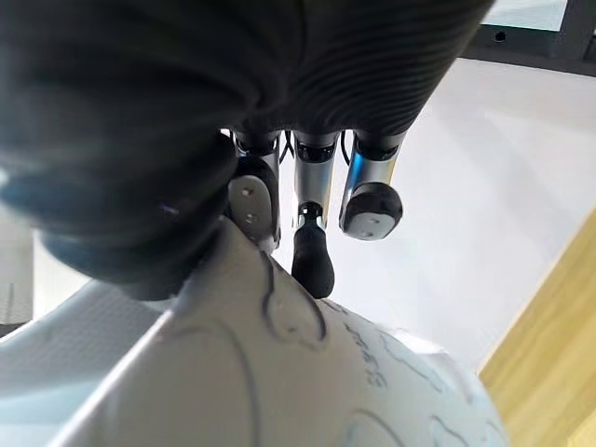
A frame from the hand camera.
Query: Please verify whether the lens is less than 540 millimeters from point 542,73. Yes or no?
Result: yes
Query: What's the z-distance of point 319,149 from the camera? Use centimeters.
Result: 11.4 centimeters
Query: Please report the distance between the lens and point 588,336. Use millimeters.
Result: 207 millimeters
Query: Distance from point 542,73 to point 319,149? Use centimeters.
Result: 31.9 centimeters
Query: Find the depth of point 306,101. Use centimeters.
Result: 6.7 centimeters
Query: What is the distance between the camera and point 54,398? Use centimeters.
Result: 6.8 centimeters
